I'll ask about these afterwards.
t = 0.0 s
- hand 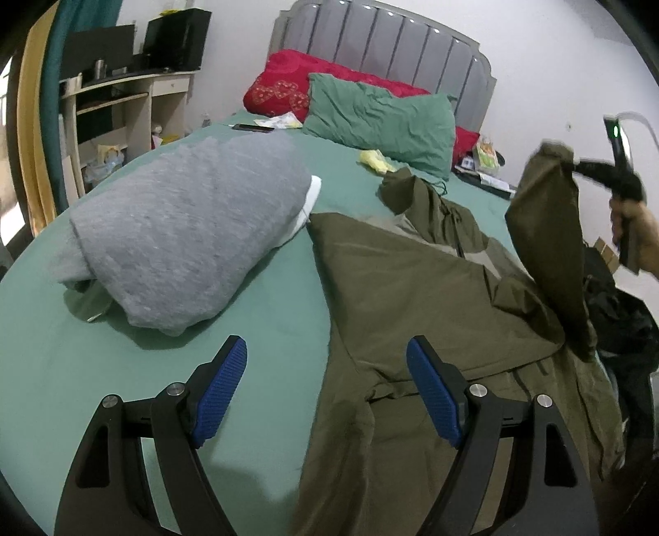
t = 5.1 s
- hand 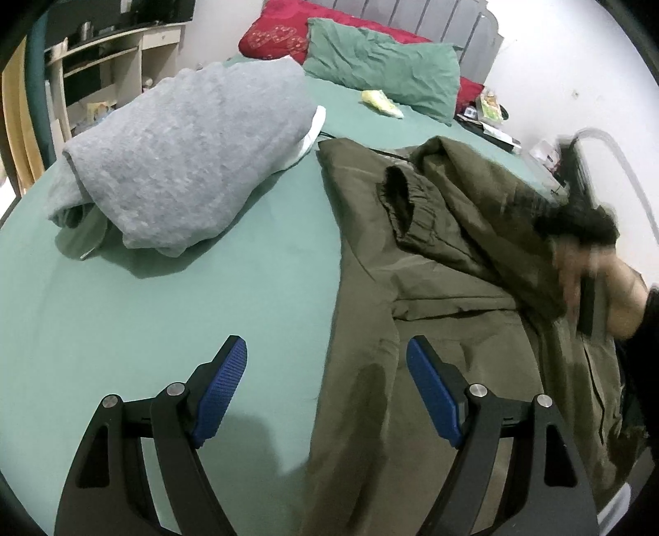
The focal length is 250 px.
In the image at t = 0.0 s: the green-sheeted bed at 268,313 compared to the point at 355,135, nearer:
The green-sheeted bed at 268,313
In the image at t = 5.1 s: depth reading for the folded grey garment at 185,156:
155 mm
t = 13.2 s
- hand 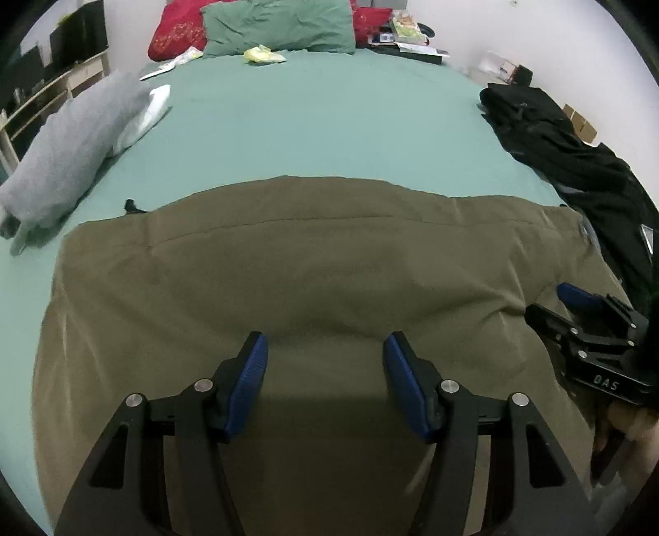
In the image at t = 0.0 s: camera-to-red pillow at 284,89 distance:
942 mm
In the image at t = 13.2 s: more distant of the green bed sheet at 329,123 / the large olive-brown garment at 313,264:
The green bed sheet
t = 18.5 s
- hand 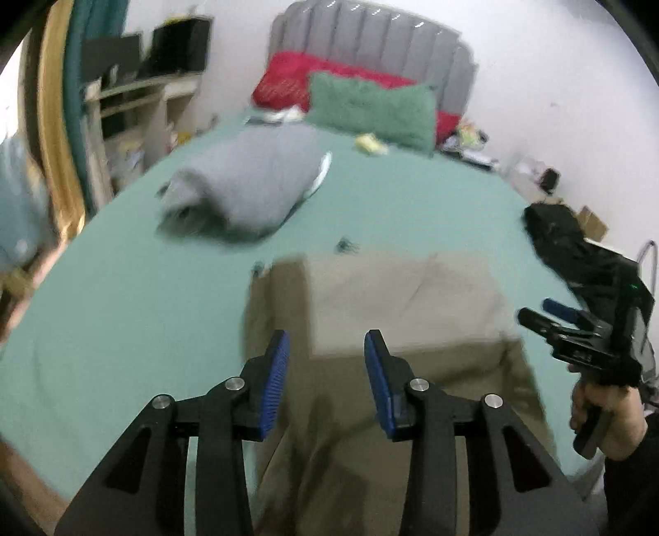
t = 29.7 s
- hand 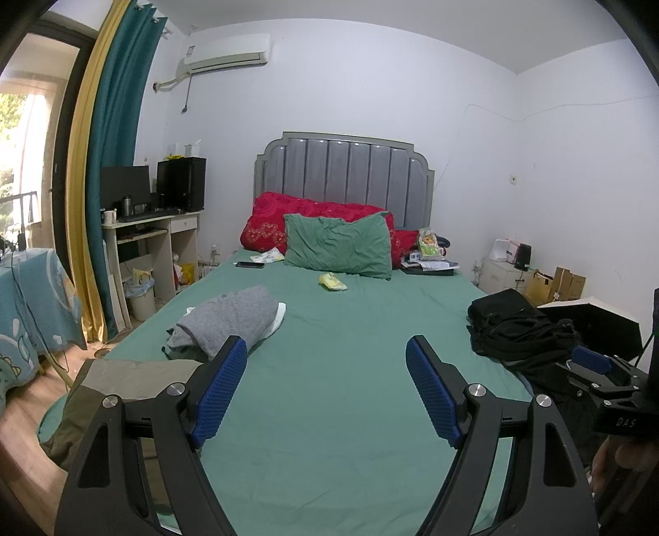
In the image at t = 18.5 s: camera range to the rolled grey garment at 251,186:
356 mm
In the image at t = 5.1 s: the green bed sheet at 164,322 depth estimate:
163 mm
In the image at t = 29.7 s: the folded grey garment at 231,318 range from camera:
627 mm
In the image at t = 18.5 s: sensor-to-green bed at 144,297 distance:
274 mm
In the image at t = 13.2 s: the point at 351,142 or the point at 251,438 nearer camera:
The point at 251,438
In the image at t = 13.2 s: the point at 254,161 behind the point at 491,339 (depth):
145 mm
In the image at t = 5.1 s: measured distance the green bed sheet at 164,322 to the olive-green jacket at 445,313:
240 mm
